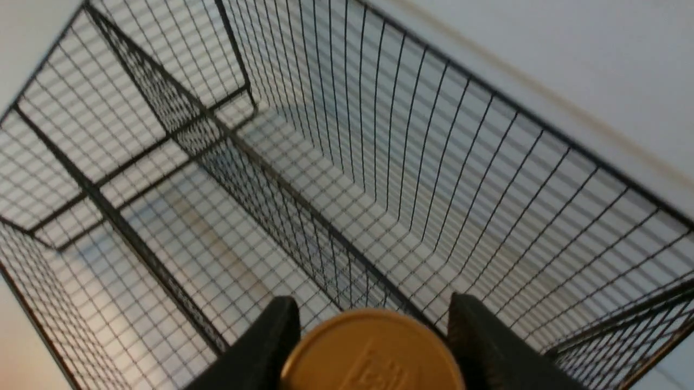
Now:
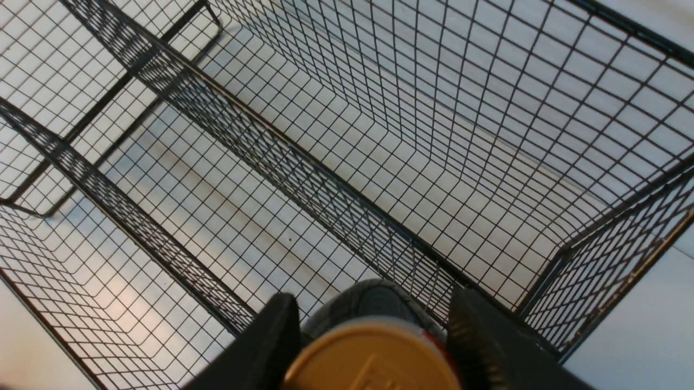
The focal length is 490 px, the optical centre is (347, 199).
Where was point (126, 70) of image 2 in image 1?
[164, 132]
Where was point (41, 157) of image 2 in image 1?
[70, 196]
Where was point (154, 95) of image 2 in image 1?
[186, 158]
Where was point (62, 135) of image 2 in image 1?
[93, 180]
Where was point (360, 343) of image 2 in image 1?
moved
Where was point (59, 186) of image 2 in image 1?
[81, 224]
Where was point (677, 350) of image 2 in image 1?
out of view
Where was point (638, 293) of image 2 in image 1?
out of view
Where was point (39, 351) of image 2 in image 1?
[27, 381]
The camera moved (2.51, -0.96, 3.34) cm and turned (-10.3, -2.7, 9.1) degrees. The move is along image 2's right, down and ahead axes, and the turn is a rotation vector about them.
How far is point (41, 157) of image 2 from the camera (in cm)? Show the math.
Same point in image 1: (70, 196)
Lens distortion: small
Without the rotation = (70, 196) rotated by (10.3, 2.7, -9.1) degrees = (93, 150)
Disparity in x = 93 − 41 = 52 px
Pixels from centre = 93 − 347 = -254 px
Depth = (focal length × move right − pixels from centre × move ahead) / disparity = (490 × 2.51 − (-254) × 3.34) / 52 = (1229.9 − (-848.36)) / 52 = 2078.26 / 52 = 40.0 cm
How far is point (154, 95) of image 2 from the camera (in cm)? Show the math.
Same point in image 1: (186, 158)
Lens distortion: small
Without the rotation = (186, 158) rotated by (10.3, 2.7, -9.1) degrees = (196, 94)
Disparity in x = 196 − 154 = 42 px
Pixels from centre = 196 − 347 = -151 px
Depth = (focal length × move right − pixels from centre × move ahead) / disparity = (490 × 2.51 − (-151) × 3.34) / 42 = (1229.9 − (-504.34)) / 42 = 1734.24 / 42 = 41.3 cm
